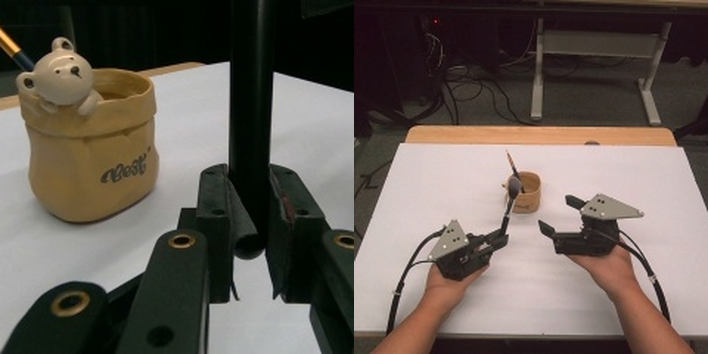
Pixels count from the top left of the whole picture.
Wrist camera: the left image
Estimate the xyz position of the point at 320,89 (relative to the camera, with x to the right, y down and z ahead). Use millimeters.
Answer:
(233, -143, 495)

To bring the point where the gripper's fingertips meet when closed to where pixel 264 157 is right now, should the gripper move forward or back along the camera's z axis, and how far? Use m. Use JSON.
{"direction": "back", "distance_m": 0.030}

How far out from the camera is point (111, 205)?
0.208 meters

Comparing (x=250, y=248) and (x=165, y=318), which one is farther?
(x=250, y=248)

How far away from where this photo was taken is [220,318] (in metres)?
0.153

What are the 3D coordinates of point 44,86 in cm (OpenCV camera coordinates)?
(-6.1, -4.3, 15.8)

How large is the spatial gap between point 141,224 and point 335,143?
230mm

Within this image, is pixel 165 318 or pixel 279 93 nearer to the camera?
pixel 165 318

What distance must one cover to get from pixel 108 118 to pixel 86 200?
0.051m

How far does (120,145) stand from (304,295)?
146 millimetres

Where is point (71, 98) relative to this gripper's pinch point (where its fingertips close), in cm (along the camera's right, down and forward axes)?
(-7.4, -4.6, 5.2)

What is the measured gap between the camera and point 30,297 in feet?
0.540

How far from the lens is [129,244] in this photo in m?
0.196

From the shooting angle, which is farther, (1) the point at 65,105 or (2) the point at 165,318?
(1) the point at 65,105

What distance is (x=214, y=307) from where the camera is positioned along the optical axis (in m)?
0.158

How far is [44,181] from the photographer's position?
20.1 cm

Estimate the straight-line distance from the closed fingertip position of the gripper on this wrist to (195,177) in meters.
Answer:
0.148

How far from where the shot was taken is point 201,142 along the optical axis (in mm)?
315

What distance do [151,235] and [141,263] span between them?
0.023 m

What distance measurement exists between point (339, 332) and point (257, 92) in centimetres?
5.4

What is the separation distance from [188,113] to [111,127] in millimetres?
208

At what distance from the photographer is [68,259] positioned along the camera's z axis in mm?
186

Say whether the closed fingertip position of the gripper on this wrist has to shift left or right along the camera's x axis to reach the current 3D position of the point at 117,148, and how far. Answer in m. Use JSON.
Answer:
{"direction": "left", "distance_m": 0.057}

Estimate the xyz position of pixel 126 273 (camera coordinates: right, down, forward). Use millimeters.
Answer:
(-27, 52, 177)

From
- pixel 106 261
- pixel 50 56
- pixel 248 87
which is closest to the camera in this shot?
pixel 248 87

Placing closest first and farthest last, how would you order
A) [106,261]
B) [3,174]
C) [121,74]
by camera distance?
[106,261] → [121,74] → [3,174]

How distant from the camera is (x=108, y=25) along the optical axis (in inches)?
81.89
